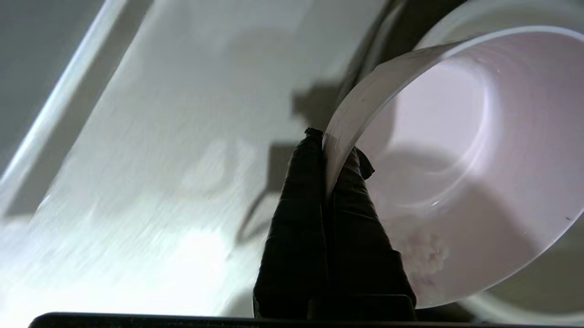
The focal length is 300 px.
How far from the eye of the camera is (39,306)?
0.28 metres

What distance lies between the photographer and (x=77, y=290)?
286mm

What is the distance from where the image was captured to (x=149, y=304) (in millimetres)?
295

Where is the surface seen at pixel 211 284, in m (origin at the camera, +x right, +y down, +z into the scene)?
(-0.082, 0.118, 0.304)

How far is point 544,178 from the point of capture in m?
0.16

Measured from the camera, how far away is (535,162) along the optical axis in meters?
0.16

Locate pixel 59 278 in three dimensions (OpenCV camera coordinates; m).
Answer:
(-0.220, 0.104, 0.282)

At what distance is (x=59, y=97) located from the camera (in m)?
0.25

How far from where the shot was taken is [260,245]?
1.009ft

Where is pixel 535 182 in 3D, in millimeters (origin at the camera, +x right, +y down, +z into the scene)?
(130, 7, 160)

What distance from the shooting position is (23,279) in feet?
0.91

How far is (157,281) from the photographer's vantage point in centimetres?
29.4
